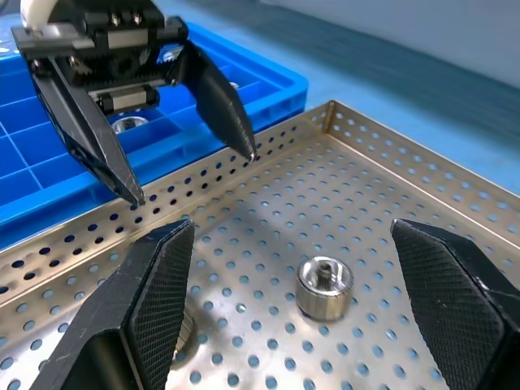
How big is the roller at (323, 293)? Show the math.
Physical span: about 4.1 cm
Endpoints: (321, 322), (327, 257)
Apparent span = sqrt((327 - 321)^2 + (322 - 257)^2) = 65 px
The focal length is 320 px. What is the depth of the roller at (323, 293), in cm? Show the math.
Distance from the camera = focal length * physical span / apparent span = 320 * 4.1 / 65 = 20.2 cm
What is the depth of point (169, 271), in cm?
7.9
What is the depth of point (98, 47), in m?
0.14
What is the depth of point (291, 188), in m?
0.29
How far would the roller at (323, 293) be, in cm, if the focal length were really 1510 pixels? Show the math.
Distance from the camera = focal length * physical span / apparent span = 1510 * 4.1 / 65 = 95.2 cm
